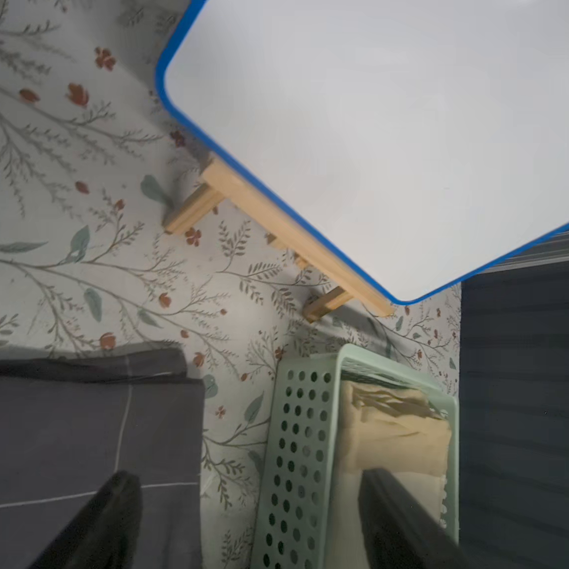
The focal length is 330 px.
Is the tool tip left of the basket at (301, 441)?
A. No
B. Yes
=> B.
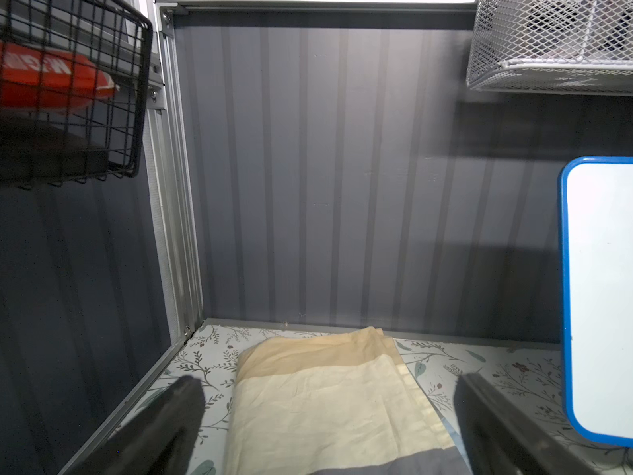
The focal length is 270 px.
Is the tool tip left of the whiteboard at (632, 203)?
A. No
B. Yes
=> B.
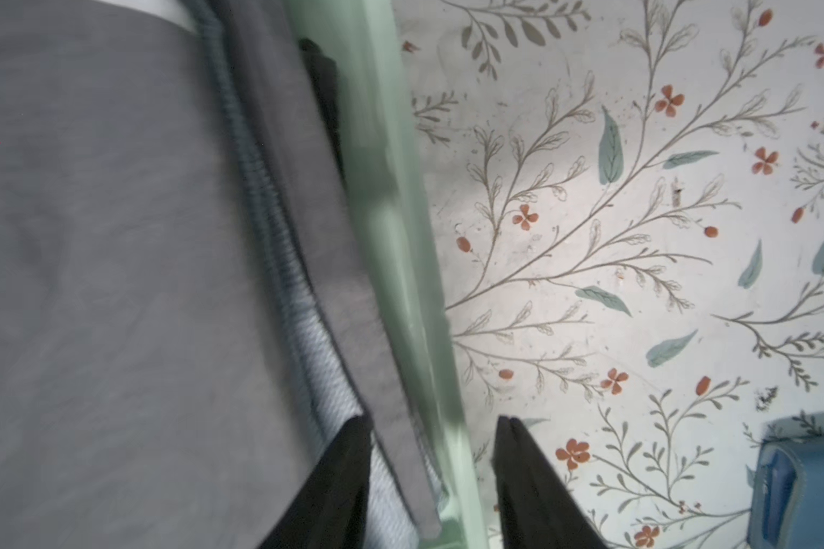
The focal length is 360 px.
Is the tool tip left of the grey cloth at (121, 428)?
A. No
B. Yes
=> A.
